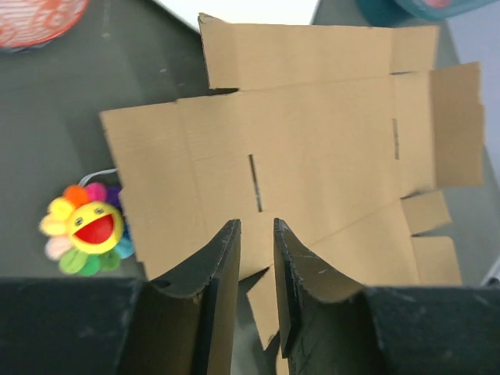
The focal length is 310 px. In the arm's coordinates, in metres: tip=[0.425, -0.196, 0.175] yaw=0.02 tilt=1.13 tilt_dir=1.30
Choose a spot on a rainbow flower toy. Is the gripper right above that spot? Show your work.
Rainbow flower toy: at (86, 228)
Going straight down, the gripper lands at: (179, 233)
Offset right in the image ≈ -0.071 m
Offset up in the image ≈ 0.002 m
Image right, in the arm's axes = (cos(yaw), sin(yaw)) = (cos(0.02), sin(0.02)) = (1.000, 0.020)
Image up, in the arm's axes = (-sin(yaw), cos(yaw)) = (-0.020, 1.000)
Move = offset right · image right + offset up · image up = -0.071 · (1.000, 0.020) + 0.002 · (-0.020, 1.000) = (-0.071, 0.001) m
New position = tip + move = (0.425, -0.196) + (-0.071, 0.001) = (0.354, -0.195) m
Length of the move = √((-0.071)² + 0.001²) = 0.071 m
Lined up (within 0.02 m)? 0.071 ≥ 0.02, so no
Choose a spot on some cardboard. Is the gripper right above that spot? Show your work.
Cardboard: at (341, 125)
Going straight down, the gripper lands at: (179, 233)
Offset right in the image ≈ 0.202 m
Offset up in the image ≈ 0.139 m
Image right, in the arm's axes = (cos(yaw), sin(yaw)) = (cos(0.02), sin(0.02)) = (1.000, 0.020)
Image up, in the arm's axes = (-sin(yaw), cos(yaw)) = (-0.020, 1.000)
Move = offset right · image right + offset up · image up = 0.202 · (1.000, 0.020) + 0.139 · (-0.020, 1.000) = (0.199, 0.143) m
New position = tip + move = (0.425, -0.196) + (0.199, 0.143) = (0.624, -0.053) m
Length of the move = √(0.199² + 0.143²) = 0.245 m
Lined up (within 0.02 m)? 0.245 ≥ 0.02, so no
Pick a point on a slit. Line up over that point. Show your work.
Slit: at (251, 156)
Going straight down, the gripper lands at: (179, 233)
Offset right in the image ≈ 0.063 m
Offset up in the image ≈ 0.074 m
Image right, in the arm's axes = (cos(yaw), sin(yaw)) = (cos(0.02), sin(0.02)) = (1.000, 0.020)
Image up, in the arm's axes = (-sin(yaw), cos(yaw)) = (-0.020, 1.000)
Move = offset right · image right + offset up · image up = 0.063 · (1.000, 0.020) + 0.074 · (-0.020, 1.000) = (0.062, 0.075) m
New position = tip + move = (0.425, -0.196) + (0.062, 0.075) = (0.487, -0.121) m
Length of the move = √(0.062² + 0.075²) = 0.097 m
Lined up before moving (within 0.02 m)? 0.097 ≥ 0.02, so no
